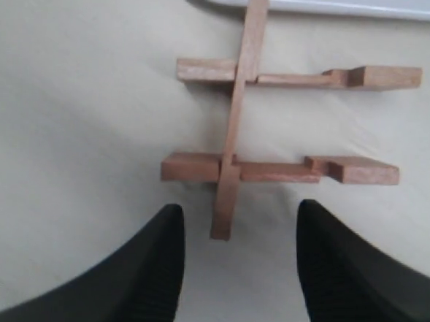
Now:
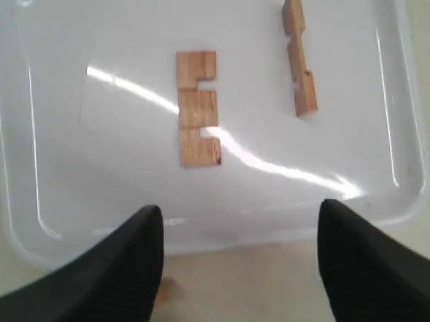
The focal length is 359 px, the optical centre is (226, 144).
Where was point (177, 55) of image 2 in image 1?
out of view
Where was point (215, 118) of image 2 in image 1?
out of view
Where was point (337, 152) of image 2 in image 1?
out of view
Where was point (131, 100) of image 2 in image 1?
out of view
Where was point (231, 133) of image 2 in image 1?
out of view
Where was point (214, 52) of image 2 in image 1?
out of view
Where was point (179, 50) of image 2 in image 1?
out of view
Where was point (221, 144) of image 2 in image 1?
out of view
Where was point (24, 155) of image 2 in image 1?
out of view
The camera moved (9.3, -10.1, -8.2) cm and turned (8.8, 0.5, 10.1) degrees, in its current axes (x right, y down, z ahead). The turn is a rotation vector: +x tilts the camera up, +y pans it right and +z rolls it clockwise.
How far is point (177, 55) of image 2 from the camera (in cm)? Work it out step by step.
Same point in image 1: out of view, so can't triangulate
Depth by eye ≈ 22.6 cm
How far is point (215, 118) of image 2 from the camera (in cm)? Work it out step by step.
Same point in image 1: out of view, so can't triangulate
Depth by eye ≈ 22.8 cm
